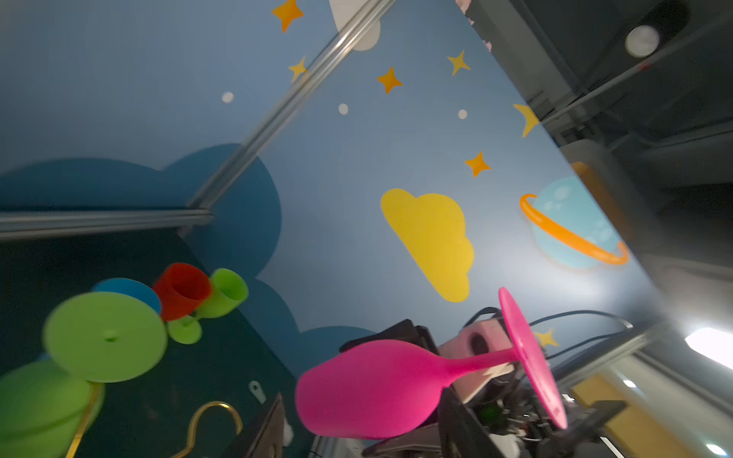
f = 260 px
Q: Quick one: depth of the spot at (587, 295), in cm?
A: From the lens, the spot at (587, 295) is about 68.8 centimetres away.
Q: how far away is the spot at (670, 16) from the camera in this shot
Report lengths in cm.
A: Along the camera's viewing axis, the spot at (670, 16) is 124.1 centimetres out.
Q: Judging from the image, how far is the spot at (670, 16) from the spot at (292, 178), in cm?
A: Taking depth into account, the spot at (670, 16) and the spot at (292, 178) are 194.5 centimetres apart.
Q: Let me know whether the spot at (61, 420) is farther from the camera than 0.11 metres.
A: Yep.
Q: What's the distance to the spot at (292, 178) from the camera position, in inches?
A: The camera sees the spot at (292, 178) at a depth of 28.9 inches.
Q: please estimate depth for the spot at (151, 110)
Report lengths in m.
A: The spot at (151, 110) is at a depth of 0.446 metres.
